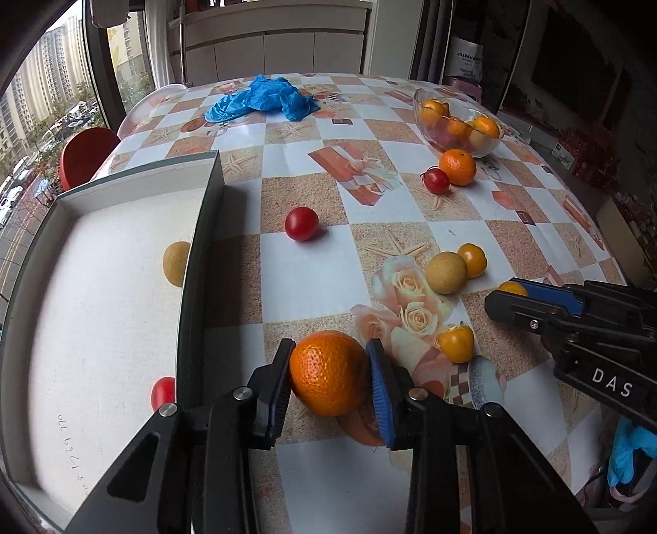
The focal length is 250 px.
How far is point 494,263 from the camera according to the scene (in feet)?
0.55

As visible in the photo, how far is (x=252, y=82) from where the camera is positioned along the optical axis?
0.948 ft

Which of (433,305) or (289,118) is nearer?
(433,305)

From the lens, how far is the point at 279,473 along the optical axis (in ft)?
0.31

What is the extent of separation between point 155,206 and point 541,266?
0.35 metres

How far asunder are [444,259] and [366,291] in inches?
2.02

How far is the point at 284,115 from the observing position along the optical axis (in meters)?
0.28

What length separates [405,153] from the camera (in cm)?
24.0

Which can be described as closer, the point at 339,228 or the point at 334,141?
the point at 339,228

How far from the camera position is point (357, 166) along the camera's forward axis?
21.7 centimetres

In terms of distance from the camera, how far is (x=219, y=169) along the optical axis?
0.17m

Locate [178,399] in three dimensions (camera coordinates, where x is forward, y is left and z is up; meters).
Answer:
(0.078, 0.060, -0.047)

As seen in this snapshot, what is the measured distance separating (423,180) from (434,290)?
0.12 m

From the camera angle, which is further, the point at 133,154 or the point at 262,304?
the point at 133,154

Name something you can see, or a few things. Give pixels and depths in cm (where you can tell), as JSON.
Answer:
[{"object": "red tomato", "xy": [302, 223], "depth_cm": 15.5}, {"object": "tan fruit", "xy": [446, 272], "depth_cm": 13.7}, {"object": "glass bowl", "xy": [491, 146]}, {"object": "large orange", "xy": [329, 374], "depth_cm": 8.8}]

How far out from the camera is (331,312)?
0.14 meters

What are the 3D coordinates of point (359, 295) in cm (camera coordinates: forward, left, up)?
(14.7, -1.7, -0.9)

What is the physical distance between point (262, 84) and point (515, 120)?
8.334 ft
